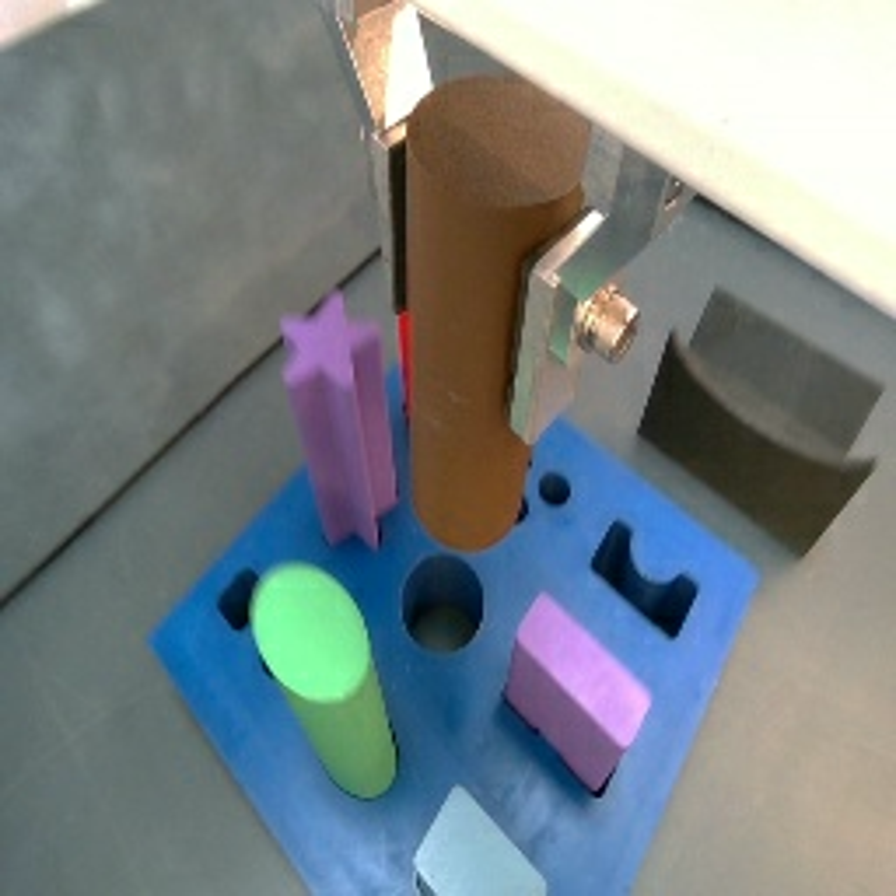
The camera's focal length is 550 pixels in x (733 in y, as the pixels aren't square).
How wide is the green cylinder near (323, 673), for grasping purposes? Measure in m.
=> Approximately 0.027 m
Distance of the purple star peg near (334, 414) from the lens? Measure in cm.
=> Approximately 23.9 cm
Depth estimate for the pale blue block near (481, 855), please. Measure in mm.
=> Approximately 185 mm
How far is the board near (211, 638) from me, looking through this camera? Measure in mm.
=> Approximately 278 mm
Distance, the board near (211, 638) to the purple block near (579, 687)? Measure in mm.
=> Approximately 182 mm
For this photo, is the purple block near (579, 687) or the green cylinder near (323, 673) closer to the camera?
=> The green cylinder
